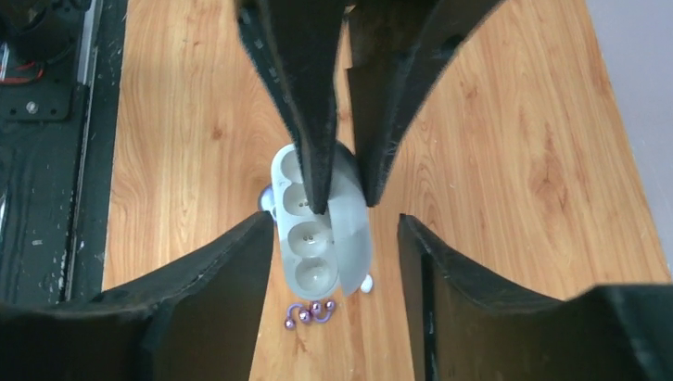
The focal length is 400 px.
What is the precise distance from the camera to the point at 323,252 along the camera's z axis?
15.6cm

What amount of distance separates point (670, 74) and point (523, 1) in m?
0.237

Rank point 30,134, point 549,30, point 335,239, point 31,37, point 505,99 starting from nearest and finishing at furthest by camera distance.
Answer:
point 335,239, point 31,37, point 30,134, point 505,99, point 549,30

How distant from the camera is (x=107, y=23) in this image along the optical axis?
20.15 inches

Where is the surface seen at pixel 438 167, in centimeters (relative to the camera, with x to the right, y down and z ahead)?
(13.4, -3.1, 51.9)

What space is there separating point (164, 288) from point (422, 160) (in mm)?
465

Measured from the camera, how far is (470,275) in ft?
0.275

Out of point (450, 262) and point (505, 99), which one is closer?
point (450, 262)

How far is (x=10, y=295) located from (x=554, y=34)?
788mm

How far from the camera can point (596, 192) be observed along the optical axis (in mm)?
542

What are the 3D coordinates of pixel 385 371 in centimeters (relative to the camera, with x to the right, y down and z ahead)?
(5.4, 19.9, 44.3)

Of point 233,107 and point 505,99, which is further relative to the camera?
point 505,99

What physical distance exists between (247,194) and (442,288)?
0.411m

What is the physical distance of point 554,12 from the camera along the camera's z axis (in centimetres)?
62.3

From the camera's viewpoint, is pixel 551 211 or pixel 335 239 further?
pixel 551 211

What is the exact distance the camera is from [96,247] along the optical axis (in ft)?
1.441

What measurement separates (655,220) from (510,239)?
229 mm

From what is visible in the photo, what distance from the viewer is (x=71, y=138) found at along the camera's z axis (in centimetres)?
46.4

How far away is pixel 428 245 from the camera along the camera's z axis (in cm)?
10.6

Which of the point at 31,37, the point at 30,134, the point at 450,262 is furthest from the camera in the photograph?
the point at 30,134

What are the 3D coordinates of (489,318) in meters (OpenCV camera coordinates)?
(0.021, 0.017, 0.054)

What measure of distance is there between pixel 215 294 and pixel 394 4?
8.7cm

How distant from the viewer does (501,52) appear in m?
0.584
